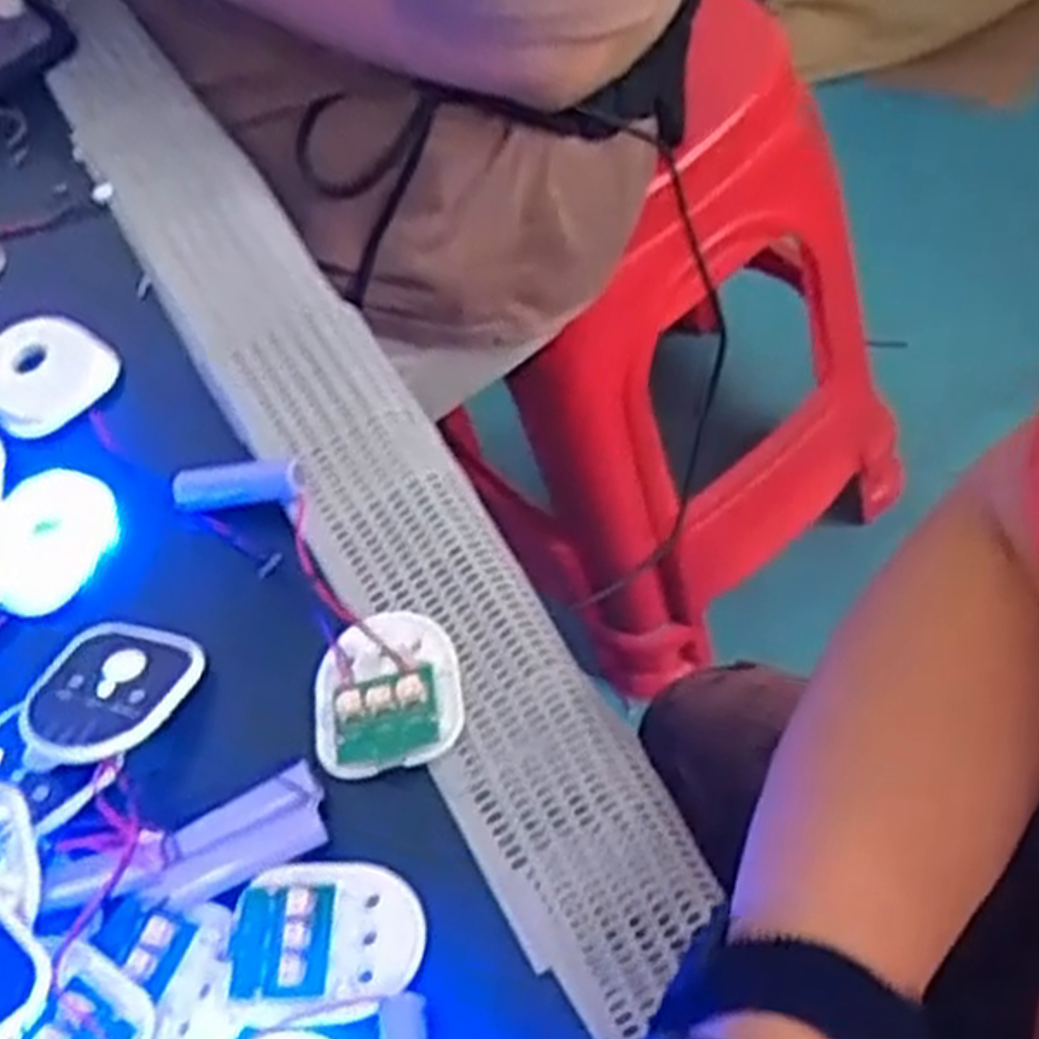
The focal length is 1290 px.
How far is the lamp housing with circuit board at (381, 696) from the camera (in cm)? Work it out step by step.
Edge pixels: (390, 610), (389, 773)
Physical size ≈ 5.4 cm
Size in the image = sqrt((390 - 389)^2 + (773 - 610)^2) = 163 px
Depth = focal length * physical size / size in the image = 1290 * 5.4 / 163 = 42.7 cm
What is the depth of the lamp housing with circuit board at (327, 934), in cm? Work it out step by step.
Edge pixels: (227, 944), (427, 944)
Physical size ≈ 6.0 cm
Size in the image = 427 - 227 = 200 px
Depth = focal length * physical size / size in the image = 1290 * 6.0 / 200 = 38.7 cm
